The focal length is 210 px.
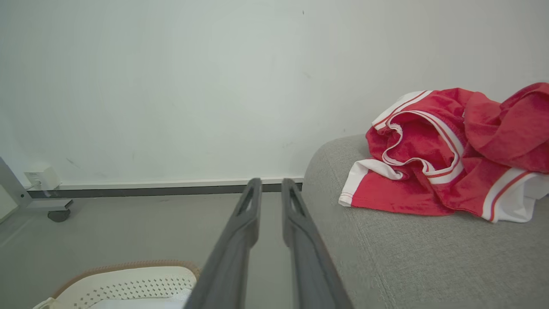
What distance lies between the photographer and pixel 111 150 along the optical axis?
748 mm

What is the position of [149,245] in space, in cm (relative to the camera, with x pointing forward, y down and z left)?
(65.5, 23.7, 39.3)

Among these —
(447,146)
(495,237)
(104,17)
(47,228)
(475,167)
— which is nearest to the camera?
(495,237)

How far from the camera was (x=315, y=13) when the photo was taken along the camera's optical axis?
532mm

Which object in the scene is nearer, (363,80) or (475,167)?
(475,167)

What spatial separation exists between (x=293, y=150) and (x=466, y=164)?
53.6 cm

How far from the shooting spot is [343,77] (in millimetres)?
615

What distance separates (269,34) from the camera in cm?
55.8

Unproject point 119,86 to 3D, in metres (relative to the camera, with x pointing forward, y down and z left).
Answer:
(0.630, -0.262, 0.474)

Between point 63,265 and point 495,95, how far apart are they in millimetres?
1439

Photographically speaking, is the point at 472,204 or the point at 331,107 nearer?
the point at 472,204

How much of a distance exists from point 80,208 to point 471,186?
115.4 centimetres

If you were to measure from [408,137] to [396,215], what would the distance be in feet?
0.421

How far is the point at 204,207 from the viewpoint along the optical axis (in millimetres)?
794

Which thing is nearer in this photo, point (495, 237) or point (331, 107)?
point (495, 237)

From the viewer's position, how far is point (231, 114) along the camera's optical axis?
67.8 centimetres

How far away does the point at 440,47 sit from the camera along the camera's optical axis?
1.849 feet

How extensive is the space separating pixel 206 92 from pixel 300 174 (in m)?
0.428

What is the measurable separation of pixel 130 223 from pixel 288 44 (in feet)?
2.571

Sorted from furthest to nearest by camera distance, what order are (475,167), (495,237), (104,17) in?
(104,17) → (475,167) → (495,237)

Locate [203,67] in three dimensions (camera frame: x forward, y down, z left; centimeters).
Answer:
(60.3, -30.1, 20.4)

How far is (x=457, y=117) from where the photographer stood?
0.285m

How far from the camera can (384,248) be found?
9.22 inches
